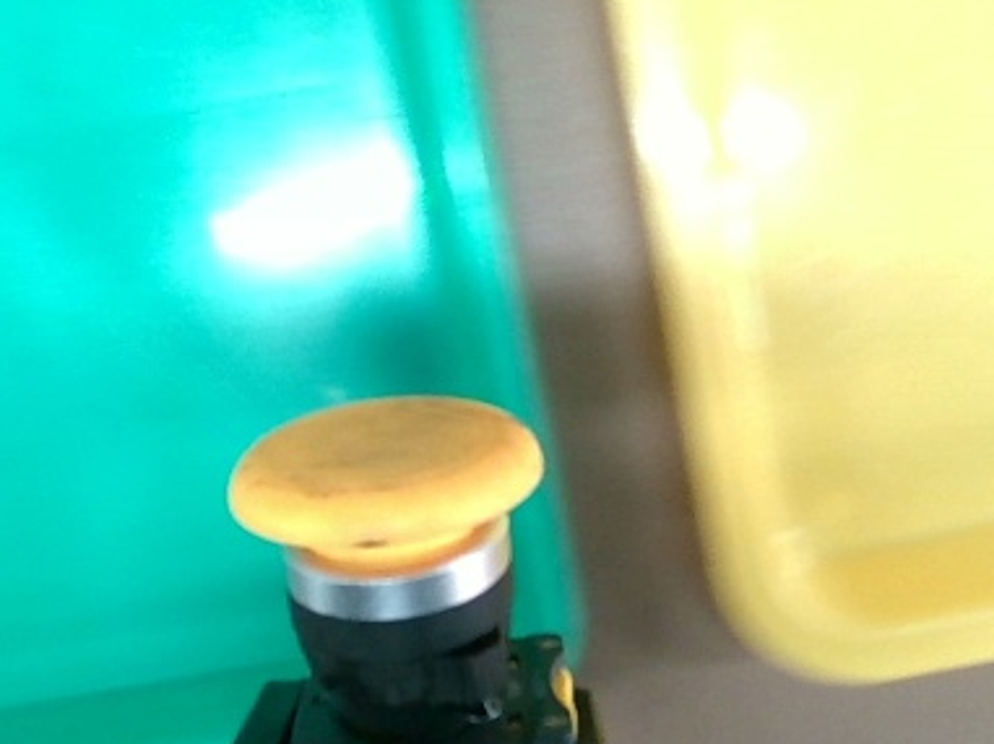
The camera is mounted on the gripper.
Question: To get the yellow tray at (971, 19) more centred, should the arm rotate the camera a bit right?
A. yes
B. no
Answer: A

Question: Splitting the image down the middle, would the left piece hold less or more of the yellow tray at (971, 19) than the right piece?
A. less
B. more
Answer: A

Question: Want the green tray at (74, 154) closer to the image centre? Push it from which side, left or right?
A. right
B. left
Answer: B

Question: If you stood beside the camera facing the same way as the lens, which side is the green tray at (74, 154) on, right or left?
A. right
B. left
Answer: B

